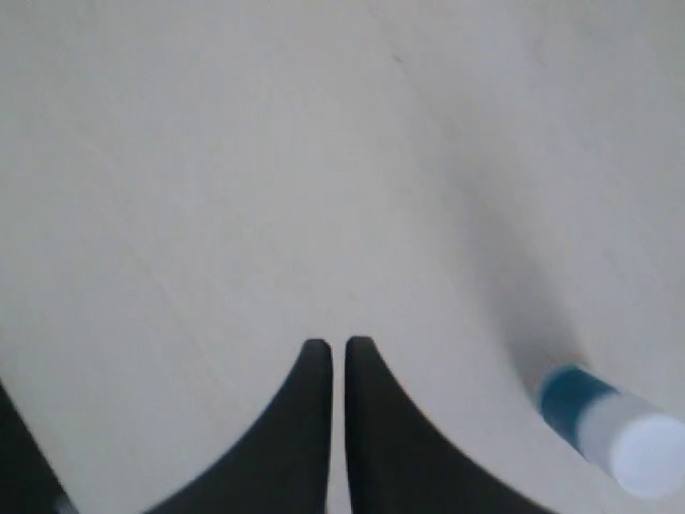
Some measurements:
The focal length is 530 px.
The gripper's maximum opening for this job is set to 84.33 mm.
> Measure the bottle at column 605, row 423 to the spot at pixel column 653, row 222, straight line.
11.4 centimetres.
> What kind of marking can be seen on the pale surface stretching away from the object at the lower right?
A soft, dark grey shadow-like streak runs up the surface from the object.
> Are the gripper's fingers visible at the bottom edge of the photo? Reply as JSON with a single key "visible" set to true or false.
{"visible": true}
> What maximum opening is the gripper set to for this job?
84.33 mm
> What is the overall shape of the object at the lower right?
Roughly cylindrical
